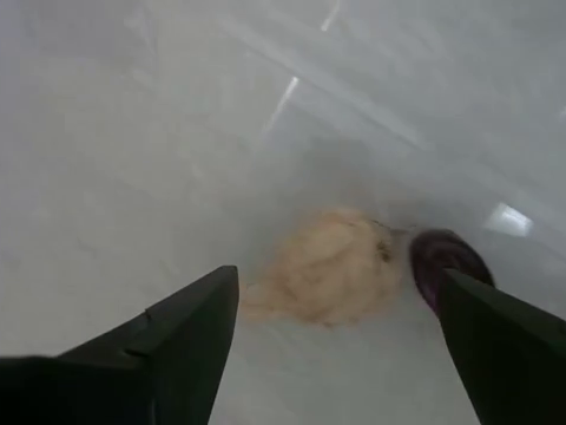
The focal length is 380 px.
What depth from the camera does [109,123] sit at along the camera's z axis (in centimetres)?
15.7

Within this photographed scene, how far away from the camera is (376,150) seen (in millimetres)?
147

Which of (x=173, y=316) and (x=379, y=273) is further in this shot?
(x=379, y=273)

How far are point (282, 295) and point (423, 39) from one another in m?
0.107

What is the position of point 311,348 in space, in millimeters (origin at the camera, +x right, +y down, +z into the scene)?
(12, 57, 158)

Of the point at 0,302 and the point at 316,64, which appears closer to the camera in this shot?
the point at 316,64

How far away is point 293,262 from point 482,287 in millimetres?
55

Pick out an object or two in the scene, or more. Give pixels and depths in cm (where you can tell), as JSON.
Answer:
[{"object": "small purple eggplant", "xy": [452, 266]}, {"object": "garlic bulb", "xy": [322, 270], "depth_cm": 11.7}]

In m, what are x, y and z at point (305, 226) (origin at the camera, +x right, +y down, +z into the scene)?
(0.009, 0.005, 0.153)

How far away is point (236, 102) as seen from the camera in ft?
0.494

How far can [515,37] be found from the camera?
0.448 feet

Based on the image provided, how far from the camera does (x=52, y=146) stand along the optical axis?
0.161 metres

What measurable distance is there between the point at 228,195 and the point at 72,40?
8.7 centimetres

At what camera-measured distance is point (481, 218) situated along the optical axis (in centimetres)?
14.5

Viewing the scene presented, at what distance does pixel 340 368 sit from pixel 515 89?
0.426 feet

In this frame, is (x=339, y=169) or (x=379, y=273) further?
(x=339, y=169)

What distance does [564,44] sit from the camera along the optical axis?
13.5 cm

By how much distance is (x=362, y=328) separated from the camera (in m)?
0.155
